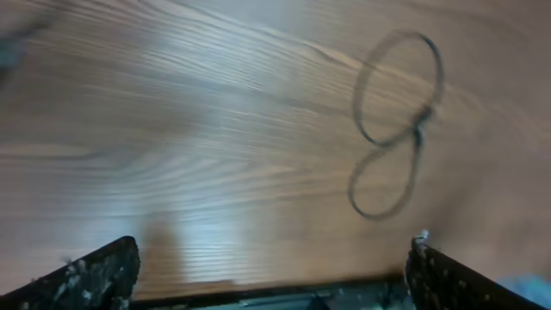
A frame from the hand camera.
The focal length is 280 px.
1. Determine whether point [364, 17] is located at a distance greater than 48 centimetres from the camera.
nope
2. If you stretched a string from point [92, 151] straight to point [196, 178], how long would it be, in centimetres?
11.4
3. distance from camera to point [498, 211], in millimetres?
629
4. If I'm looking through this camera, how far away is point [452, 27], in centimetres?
42.1
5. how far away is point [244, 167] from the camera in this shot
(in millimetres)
364
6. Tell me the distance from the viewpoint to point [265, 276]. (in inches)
17.1
